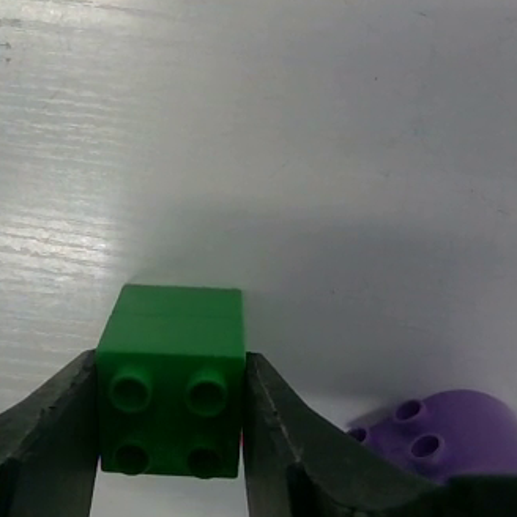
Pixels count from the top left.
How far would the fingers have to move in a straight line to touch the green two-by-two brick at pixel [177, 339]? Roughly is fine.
14mm
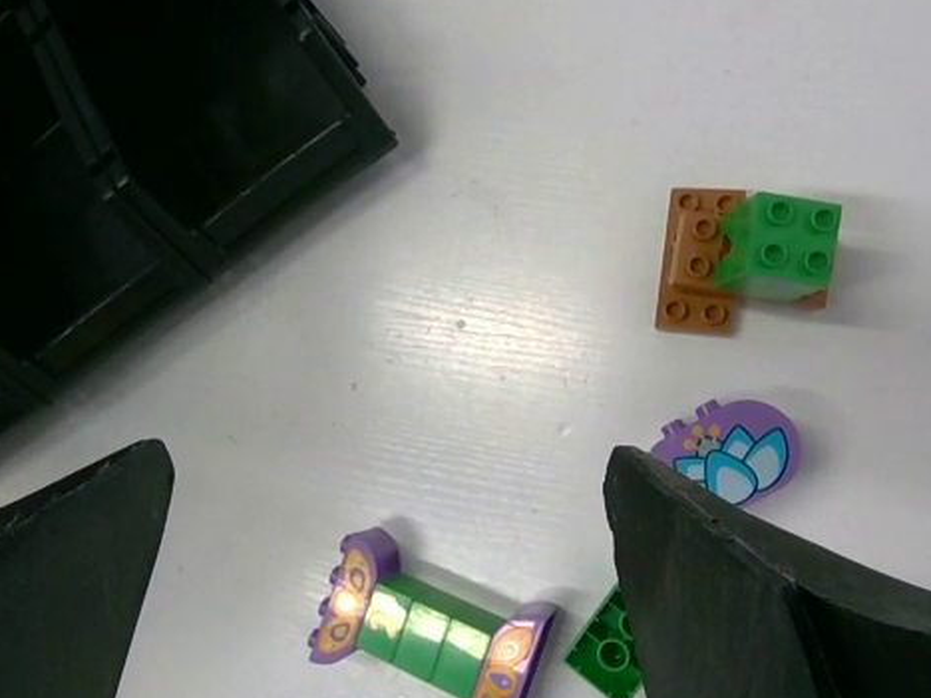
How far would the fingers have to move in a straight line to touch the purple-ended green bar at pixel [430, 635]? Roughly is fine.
219mm
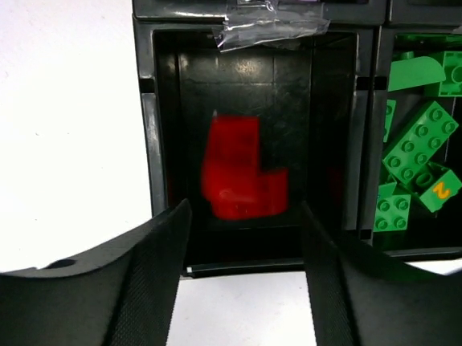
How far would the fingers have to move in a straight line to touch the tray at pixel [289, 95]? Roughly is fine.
120mm
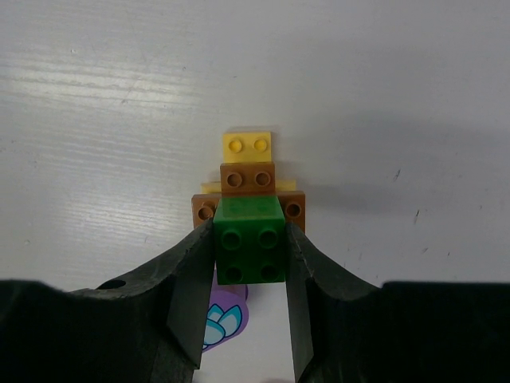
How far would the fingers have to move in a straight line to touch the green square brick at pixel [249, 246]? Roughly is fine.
11mm
